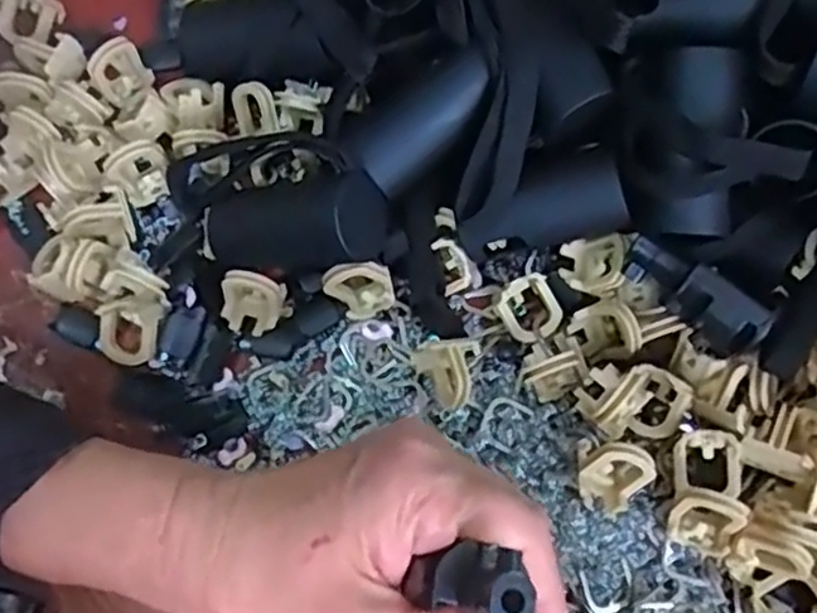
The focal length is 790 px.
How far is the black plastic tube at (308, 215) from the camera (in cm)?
28.7
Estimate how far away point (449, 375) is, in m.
0.276
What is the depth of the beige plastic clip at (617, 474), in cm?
26.9
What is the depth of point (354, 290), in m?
0.287
